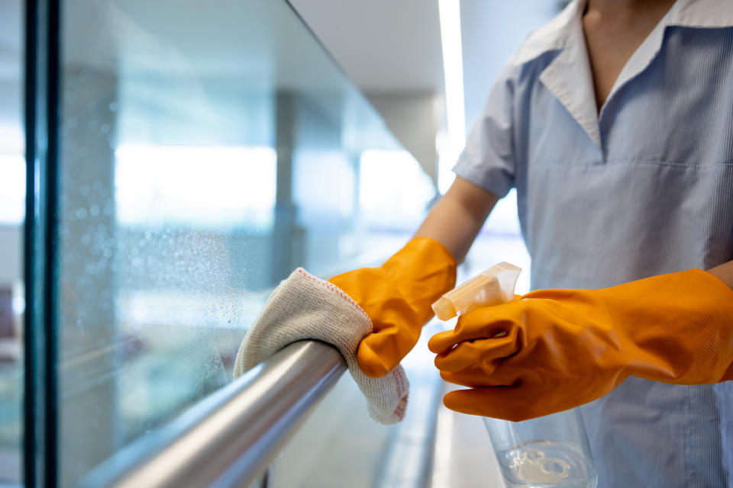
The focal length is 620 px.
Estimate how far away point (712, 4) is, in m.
0.948
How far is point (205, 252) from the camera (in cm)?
68.3
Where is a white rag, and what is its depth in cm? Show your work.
Position in the image: (326, 325)
Edge pixels: (268, 300), (407, 396)
Size in the image = √((407 - 268)² + (396 - 300)²) = 169 px
Actual size ≈ 17.8 cm
Depth = focal length × actual size / size in the image = 620 × 17.8 / 169 = 65.3 cm
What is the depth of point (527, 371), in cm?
67.0
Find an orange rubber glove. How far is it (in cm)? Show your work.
Position in the image: (398, 300)
Edge pixels: (362, 370), (432, 239)
Size in the image = √((432 - 362)² + (370 - 239)²) = 149 px
Actual size ≈ 18.6 cm
Depth = focal length × actual size / size in the image = 620 × 18.6 / 149 = 77.4 cm
